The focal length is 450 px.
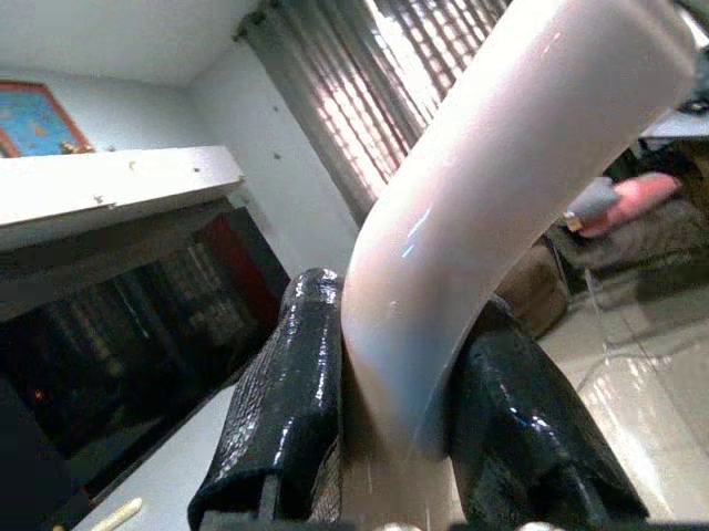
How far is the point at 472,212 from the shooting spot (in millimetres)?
62

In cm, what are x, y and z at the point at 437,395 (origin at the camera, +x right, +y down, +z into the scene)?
(1.2, 2.0, 6.7)

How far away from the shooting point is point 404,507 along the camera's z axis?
0.07 meters

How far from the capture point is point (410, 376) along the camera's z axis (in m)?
0.07

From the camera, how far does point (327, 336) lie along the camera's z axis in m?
0.07

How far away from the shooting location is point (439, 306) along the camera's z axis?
65mm

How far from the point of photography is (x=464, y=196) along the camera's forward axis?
6.2 cm

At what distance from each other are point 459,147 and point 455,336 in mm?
27

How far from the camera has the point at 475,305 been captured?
66 millimetres

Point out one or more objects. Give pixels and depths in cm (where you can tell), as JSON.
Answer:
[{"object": "blinds", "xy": [443, 54]}, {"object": "curved broom handle", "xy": [475, 199], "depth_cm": 6.2}]

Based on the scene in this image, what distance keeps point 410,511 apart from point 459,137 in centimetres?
6.0

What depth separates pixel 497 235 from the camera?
6.3 centimetres

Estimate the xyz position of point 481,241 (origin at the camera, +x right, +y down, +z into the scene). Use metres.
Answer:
(0.018, -0.003, 0.063)
